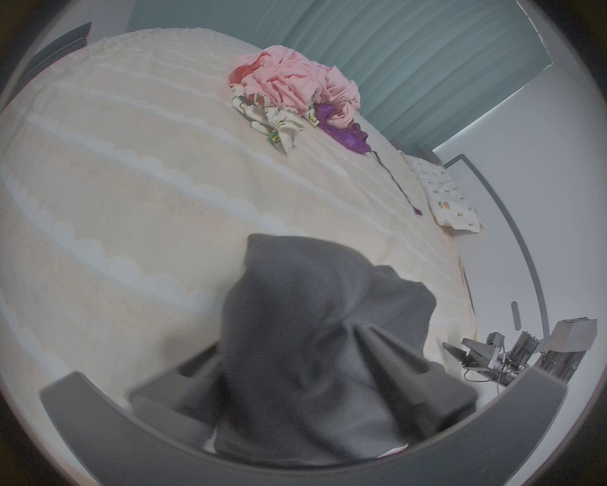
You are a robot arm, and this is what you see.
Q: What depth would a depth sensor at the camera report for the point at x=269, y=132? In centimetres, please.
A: Around 19.1 centimetres.
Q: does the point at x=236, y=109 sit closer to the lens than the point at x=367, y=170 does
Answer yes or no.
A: Yes.
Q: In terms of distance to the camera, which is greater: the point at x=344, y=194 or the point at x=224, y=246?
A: That would be the point at x=344, y=194.
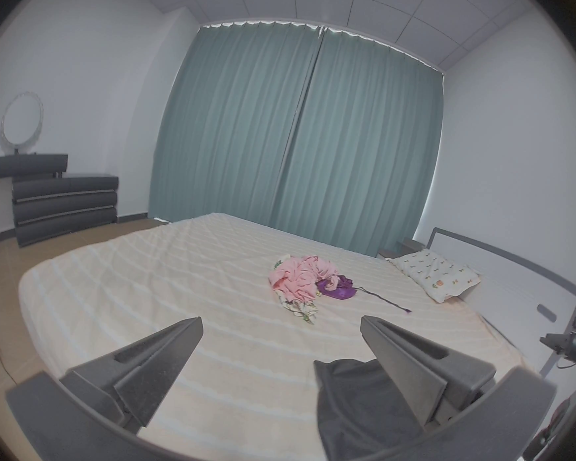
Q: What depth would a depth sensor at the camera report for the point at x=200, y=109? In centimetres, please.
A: Around 159.4 centimetres.
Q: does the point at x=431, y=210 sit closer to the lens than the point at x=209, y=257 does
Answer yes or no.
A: No.
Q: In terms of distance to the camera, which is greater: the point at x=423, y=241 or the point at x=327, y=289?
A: That would be the point at x=423, y=241.
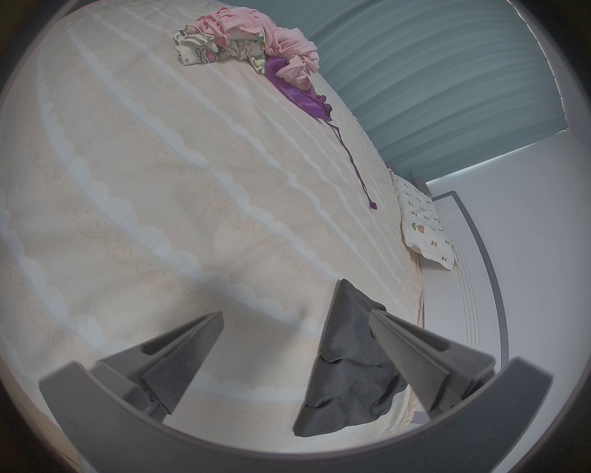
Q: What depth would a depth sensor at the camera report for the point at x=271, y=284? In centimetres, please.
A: Around 14.7 centimetres.
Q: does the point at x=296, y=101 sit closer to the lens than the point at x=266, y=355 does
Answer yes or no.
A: No.
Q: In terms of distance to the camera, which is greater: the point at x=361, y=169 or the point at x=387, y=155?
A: That would be the point at x=387, y=155.
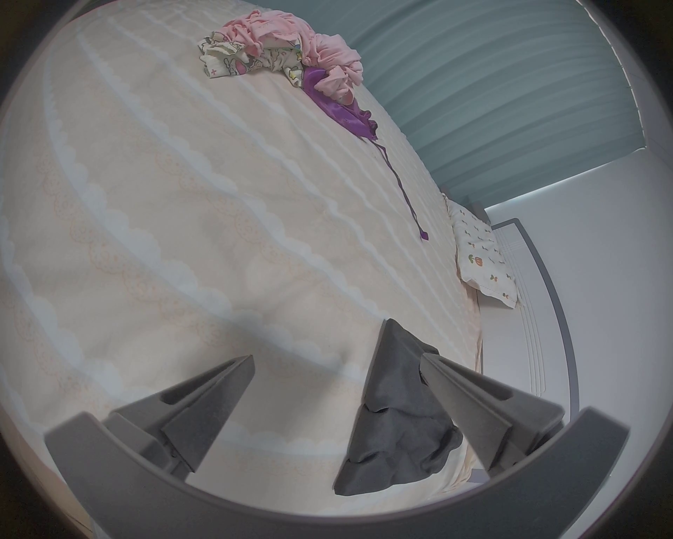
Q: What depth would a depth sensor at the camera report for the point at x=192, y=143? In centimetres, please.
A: Around 10.9 centimetres.
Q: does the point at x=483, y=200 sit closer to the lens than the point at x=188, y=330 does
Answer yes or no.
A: No.
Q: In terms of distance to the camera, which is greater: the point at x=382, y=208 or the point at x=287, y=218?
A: That would be the point at x=382, y=208.
